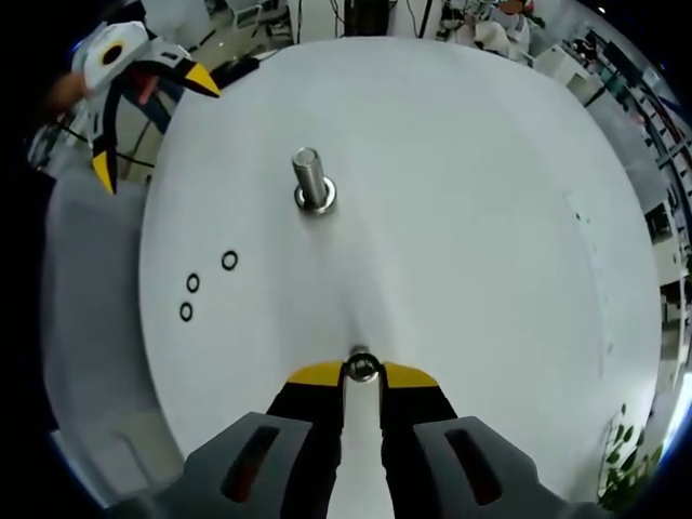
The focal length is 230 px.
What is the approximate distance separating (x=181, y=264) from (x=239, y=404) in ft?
0.490

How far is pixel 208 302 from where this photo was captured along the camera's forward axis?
0.180m

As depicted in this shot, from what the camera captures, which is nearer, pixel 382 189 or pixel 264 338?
pixel 264 338

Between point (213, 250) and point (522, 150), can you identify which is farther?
point (522, 150)

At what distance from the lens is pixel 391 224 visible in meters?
0.198

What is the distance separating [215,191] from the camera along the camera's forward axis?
20.7cm

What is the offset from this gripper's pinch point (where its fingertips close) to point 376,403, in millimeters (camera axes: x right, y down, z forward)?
(14, 51, 36)

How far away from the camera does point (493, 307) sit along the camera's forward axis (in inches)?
7.11

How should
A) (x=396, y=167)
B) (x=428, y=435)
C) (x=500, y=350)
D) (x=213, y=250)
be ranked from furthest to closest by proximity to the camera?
(x=396, y=167)
(x=213, y=250)
(x=500, y=350)
(x=428, y=435)

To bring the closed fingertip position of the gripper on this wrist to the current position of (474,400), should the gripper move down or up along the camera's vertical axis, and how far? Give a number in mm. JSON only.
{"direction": "down", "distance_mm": 61}

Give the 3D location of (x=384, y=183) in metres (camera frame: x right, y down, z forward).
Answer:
(0.029, -0.077, 0.208)

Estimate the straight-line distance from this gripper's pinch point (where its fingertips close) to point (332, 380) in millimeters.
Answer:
45

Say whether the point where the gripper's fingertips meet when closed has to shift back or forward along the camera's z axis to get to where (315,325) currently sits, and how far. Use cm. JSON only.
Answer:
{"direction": "forward", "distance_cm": 5.1}

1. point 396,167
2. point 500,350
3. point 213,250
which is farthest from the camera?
point 396,167

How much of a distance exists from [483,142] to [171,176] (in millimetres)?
408

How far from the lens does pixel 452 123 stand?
0.234 m

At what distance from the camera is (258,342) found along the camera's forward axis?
0.566 ft

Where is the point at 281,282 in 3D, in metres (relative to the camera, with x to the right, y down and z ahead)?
(-0.060, 0.015, 0.185)

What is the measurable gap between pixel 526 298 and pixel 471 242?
0.084 metres

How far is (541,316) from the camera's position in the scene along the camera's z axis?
17.8 cm

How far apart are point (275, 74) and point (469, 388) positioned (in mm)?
489

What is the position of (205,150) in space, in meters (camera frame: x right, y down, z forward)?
(-0.189, -0.145, 0.222)

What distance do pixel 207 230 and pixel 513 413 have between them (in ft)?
1.193

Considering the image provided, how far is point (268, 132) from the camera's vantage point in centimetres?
22.6

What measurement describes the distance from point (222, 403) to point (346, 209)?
0.216 metres

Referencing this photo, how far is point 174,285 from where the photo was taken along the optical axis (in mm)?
182

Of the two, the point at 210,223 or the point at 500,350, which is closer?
the point at 500,350
